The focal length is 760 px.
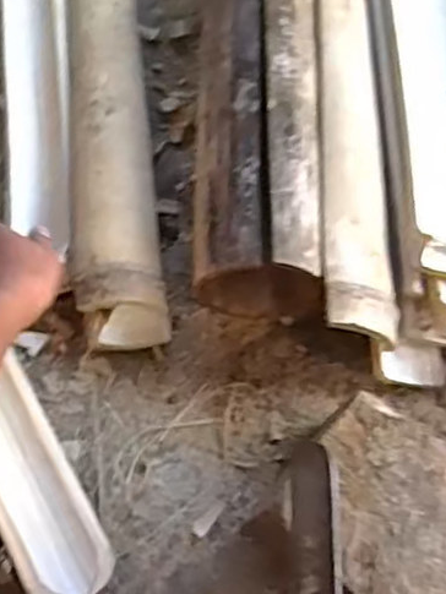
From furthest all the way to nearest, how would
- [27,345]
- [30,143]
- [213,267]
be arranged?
[30,143]
[27,345]
[213,267]

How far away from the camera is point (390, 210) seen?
620 millimetres

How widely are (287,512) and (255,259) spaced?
0.173 meters

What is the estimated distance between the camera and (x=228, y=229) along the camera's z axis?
0.563 metres

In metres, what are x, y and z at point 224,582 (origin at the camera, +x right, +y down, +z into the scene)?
(-0.001, 0.199, 0.556)

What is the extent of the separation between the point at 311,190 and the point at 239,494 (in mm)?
233

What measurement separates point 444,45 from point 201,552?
0.465m

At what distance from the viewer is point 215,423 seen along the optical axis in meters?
0.605

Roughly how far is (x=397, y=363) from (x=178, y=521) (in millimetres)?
210

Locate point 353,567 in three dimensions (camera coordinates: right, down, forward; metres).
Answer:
(0.074, 0.159, 0.478)

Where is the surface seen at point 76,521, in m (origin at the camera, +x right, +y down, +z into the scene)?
(-0.107, 0.161, 0.550)

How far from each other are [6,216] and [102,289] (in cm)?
13.8

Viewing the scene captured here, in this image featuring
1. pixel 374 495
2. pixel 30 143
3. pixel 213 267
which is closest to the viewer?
pixel 374 495

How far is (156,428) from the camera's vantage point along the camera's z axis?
59.9 centimetres

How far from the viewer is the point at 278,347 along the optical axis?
0.632 meters

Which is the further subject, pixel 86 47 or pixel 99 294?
pixel 86 47

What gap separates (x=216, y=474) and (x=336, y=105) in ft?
1.029

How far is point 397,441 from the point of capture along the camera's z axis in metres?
0.506

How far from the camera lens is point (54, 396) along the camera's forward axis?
1.985 feet

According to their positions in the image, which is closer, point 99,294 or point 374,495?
point 374,495

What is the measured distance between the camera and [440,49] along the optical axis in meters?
0.676

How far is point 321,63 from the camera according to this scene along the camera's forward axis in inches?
25.94

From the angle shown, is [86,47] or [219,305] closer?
[219,305]
